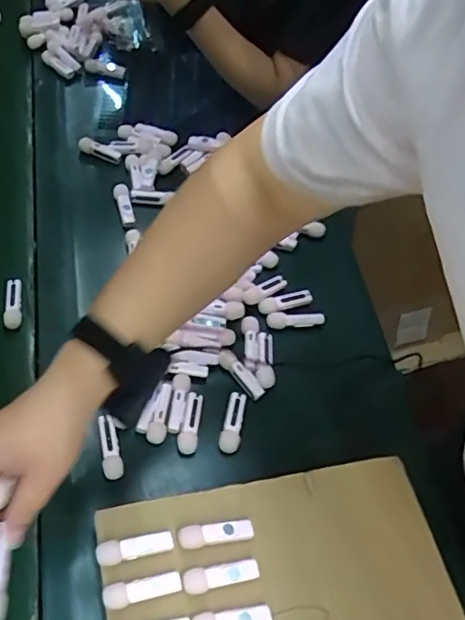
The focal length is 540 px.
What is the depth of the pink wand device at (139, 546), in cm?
47.4
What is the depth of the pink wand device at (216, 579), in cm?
46.4
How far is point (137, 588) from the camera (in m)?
0.451
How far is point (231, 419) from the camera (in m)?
0.576
